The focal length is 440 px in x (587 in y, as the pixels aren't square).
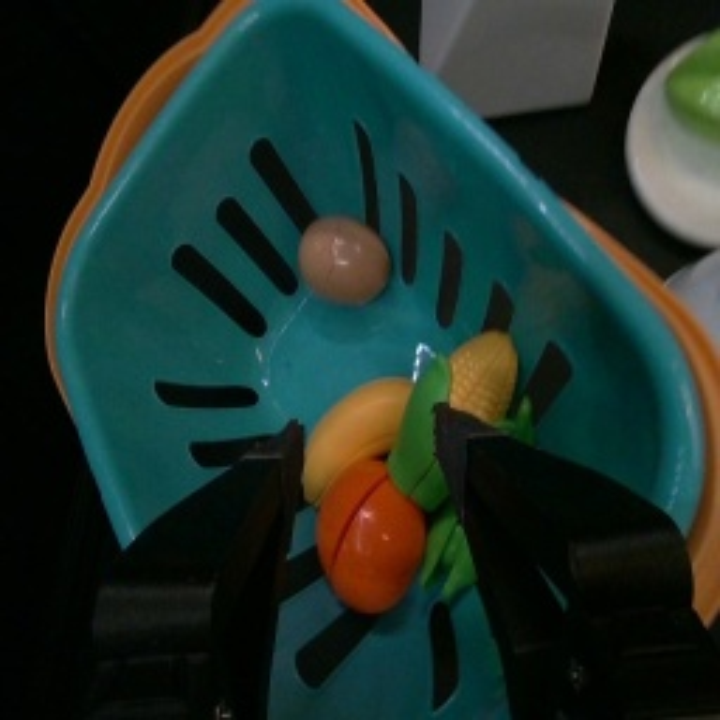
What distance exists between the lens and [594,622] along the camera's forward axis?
70 millimetres

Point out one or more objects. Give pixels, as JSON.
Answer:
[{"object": "corn", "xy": [485, 375]}, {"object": "small brown egg", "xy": [344, 257]}, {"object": "red-orange tomato", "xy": [369, 535]}, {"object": "teal basket", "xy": [198, 170]}]

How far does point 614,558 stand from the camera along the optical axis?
7.2 cm

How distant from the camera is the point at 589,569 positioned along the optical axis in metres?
0.071

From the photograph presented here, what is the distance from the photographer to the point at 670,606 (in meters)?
0.071

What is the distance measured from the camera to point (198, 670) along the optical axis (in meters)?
0.068

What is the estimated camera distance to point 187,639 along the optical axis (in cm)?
6.9

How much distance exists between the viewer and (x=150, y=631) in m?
0.069

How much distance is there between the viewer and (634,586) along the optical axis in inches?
2.80

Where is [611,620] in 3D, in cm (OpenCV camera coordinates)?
(4.0, 3.1, 7.1)
